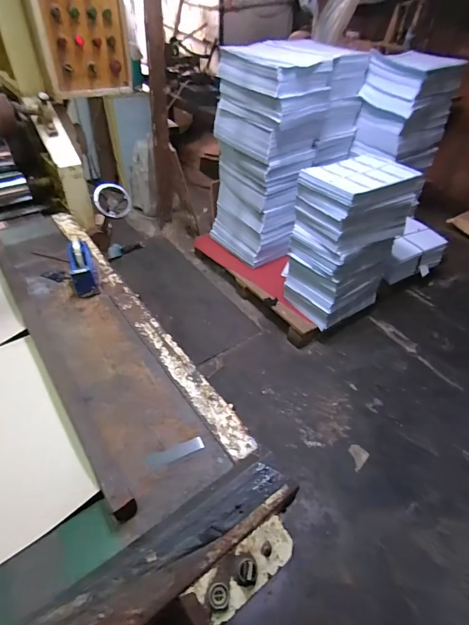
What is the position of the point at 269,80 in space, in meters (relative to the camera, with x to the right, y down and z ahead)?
(0.158, -1.053, 1.566)

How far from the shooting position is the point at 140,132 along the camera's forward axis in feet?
8.322

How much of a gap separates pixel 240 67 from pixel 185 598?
204.8 cm

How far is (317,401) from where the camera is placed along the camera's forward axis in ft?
5.458

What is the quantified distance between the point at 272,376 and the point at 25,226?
4.180 ft

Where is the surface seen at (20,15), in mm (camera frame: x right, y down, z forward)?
(-667, -924, 1076)

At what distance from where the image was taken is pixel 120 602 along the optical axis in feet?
1.538

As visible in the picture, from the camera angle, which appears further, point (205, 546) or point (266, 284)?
point (266, 284)

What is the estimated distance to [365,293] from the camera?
1.916 m

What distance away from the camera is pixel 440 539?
1.289 m

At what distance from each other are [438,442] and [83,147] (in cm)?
196.4

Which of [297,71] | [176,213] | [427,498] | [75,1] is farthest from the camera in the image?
[176,213]

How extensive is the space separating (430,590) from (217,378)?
1.129 metres

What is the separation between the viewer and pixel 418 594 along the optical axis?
1.147m

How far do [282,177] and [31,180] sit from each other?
4.035 ft

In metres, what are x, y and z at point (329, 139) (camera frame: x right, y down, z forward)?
(0.540, -0.985, 1.969)

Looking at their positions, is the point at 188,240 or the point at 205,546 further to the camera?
the point at 188,240

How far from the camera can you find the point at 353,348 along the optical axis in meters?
1.889

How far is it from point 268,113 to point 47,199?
107.6 cm

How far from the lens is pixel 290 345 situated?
1916 mm

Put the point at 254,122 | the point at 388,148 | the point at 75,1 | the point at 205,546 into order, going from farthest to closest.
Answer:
1. the point at 388,148
2. the point at 254,122
3. the point at 75,1
4. the point at 205,546

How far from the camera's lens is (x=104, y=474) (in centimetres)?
57.3
